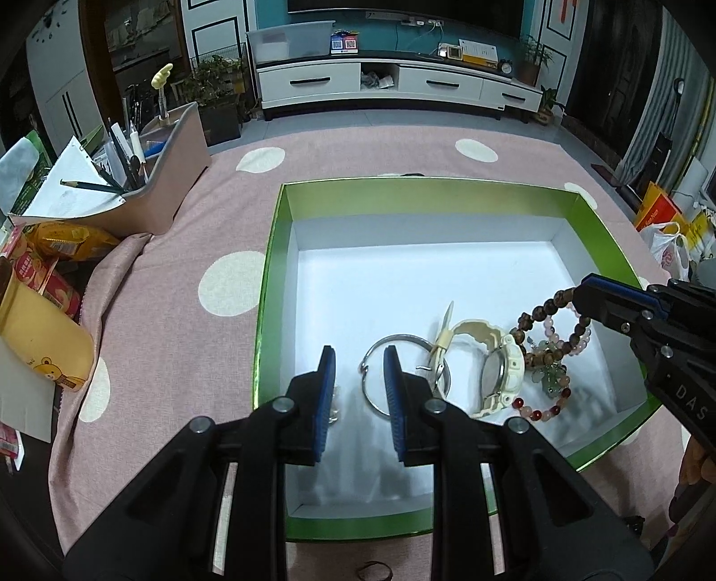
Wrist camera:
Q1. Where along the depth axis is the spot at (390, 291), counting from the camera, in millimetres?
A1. It's roughly 213 millimetres from the lens.

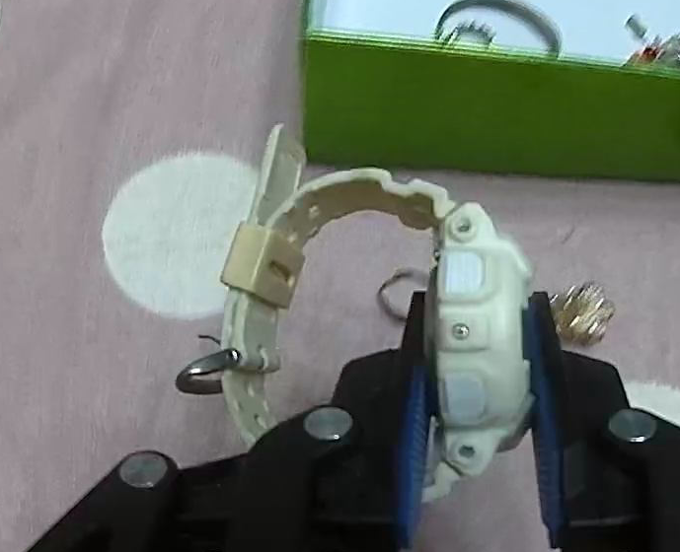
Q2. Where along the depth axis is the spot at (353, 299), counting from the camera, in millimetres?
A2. It's roughly 221 millimetres from the lens.

